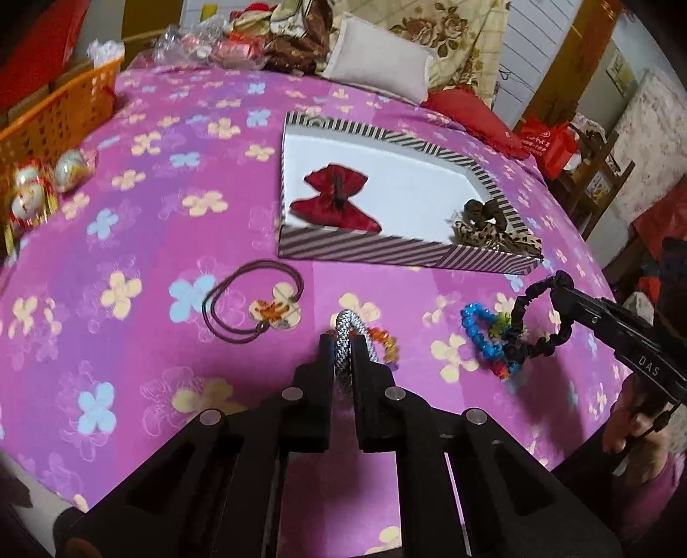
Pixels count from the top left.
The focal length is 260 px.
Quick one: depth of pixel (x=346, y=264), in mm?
222 mm or so.
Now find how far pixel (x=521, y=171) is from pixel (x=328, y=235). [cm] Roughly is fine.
Somewhere around 82 cm.
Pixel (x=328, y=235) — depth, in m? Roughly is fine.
Maybe 0.19 m.
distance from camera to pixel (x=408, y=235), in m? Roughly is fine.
Roughly 0.27 m from the viewpoint.
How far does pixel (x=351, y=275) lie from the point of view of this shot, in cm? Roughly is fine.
I'd estimate 22 cm.
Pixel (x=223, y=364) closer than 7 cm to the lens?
No
